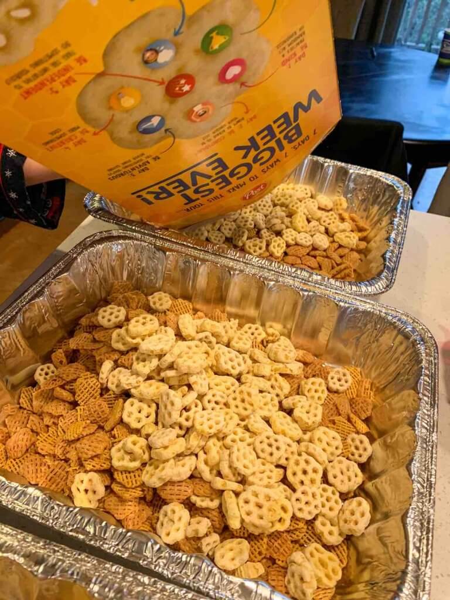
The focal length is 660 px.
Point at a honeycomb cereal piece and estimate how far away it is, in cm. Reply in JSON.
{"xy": [323, 565], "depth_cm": 40.2}
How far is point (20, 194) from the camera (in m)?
0.524
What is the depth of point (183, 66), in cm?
39.0
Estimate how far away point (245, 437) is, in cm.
43.3
